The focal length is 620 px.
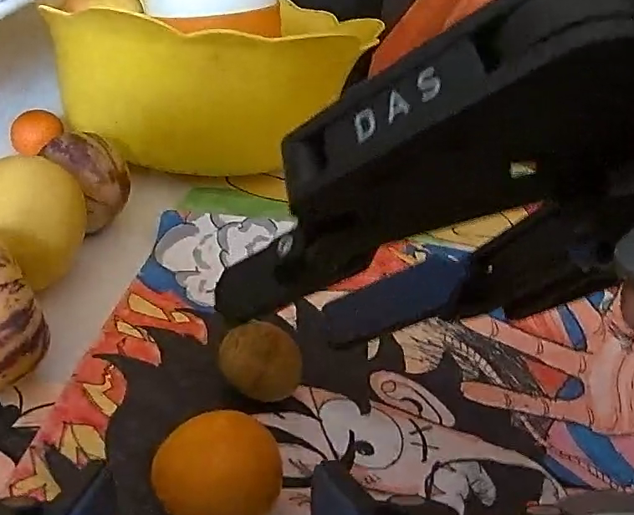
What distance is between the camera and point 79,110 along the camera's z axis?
0.332 metres

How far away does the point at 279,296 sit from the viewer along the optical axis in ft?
0.572

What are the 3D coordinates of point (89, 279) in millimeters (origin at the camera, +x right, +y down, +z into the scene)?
(-97, 9, 252)

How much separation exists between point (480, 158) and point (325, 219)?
0.038m

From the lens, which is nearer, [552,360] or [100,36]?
[552,360]

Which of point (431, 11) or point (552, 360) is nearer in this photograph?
point (552, 360)

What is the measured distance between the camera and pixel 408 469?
0.200 metres

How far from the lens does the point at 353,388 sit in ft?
0.756

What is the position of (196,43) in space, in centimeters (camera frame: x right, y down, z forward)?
(-5.5, -10.4, 28.4)

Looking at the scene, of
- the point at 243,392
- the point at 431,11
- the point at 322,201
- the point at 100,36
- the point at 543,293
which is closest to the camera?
the point at 322,201

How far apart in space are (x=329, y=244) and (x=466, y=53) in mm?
59

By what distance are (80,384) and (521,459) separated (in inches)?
6.40

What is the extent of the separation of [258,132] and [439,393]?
17.3 cm

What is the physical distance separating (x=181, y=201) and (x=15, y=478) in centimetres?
20.4

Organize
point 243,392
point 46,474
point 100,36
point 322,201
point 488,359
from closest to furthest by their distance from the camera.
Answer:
point 322,201 → point 46,474 → point 243,392 → point 488,359 → point 100,36

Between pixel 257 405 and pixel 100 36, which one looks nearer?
pixel 257 405

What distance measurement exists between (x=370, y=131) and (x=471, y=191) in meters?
0.026

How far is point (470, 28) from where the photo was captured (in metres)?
0.103

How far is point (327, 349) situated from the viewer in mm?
248

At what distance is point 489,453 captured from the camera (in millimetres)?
215

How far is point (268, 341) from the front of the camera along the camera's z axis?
206 mm

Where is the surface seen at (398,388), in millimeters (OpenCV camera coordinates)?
(33, 50, 238)

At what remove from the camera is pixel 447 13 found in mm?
690
